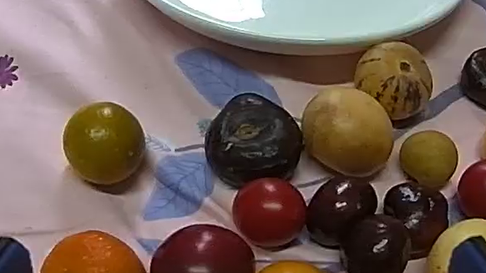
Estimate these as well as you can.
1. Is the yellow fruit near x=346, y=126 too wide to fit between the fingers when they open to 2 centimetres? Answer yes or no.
Yes.
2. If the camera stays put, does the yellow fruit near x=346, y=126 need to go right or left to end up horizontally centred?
Left.
